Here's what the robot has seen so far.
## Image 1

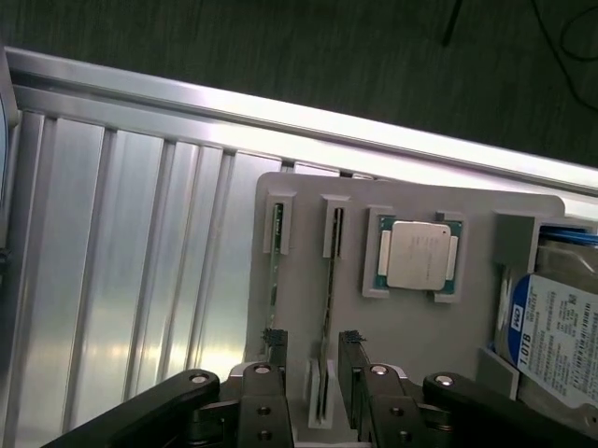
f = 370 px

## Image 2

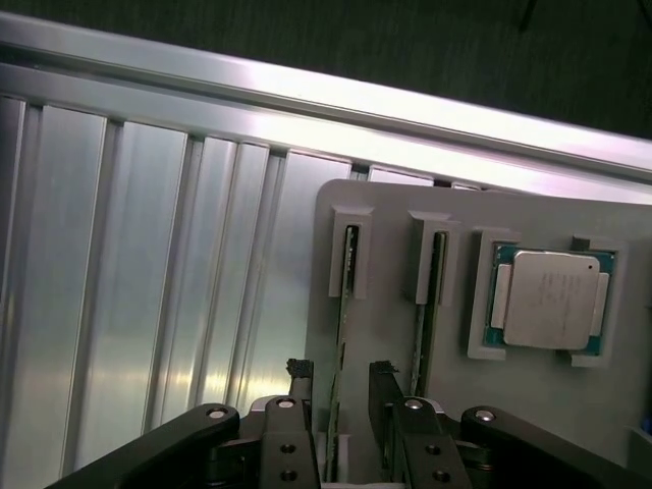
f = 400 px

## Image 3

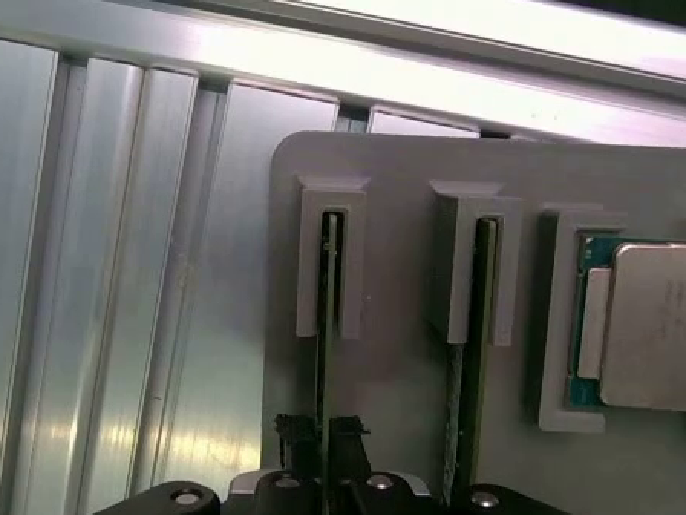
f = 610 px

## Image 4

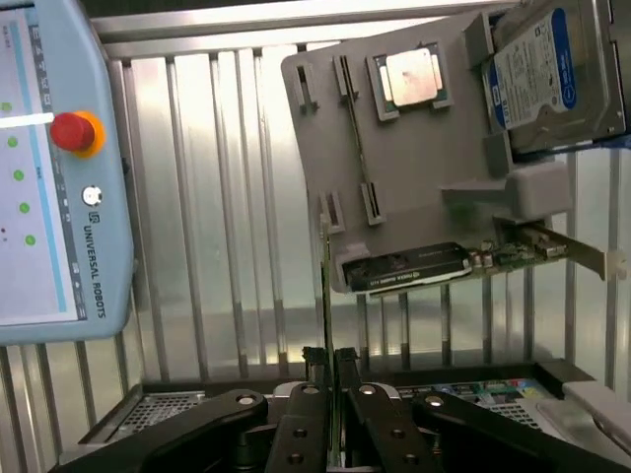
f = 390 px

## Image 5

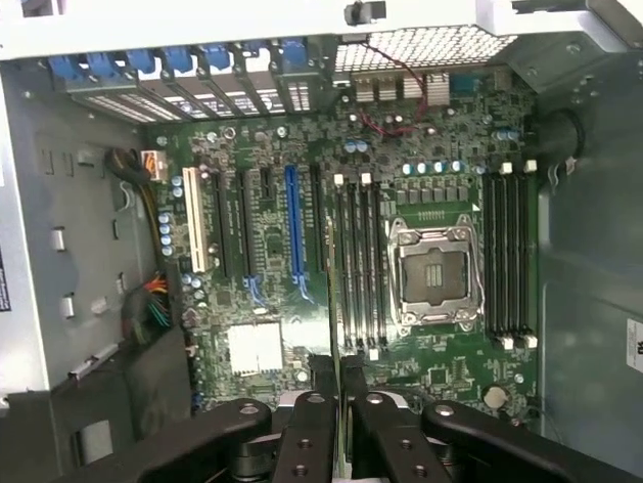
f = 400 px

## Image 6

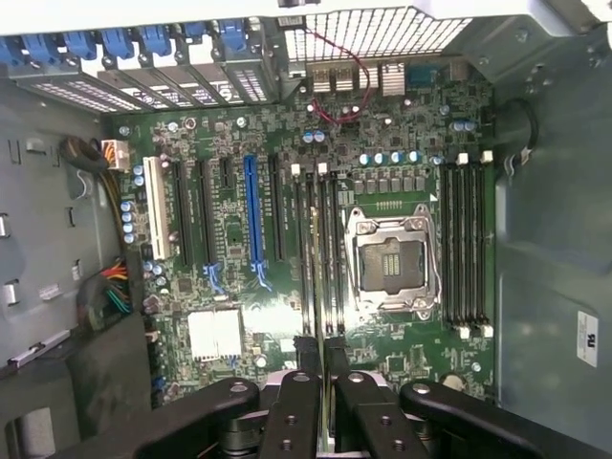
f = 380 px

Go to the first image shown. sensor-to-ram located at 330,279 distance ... 24 centimetres
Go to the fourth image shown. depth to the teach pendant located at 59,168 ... 32 centimetres
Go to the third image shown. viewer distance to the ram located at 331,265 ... 14 centimetres
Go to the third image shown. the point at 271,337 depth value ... 17 centimetres
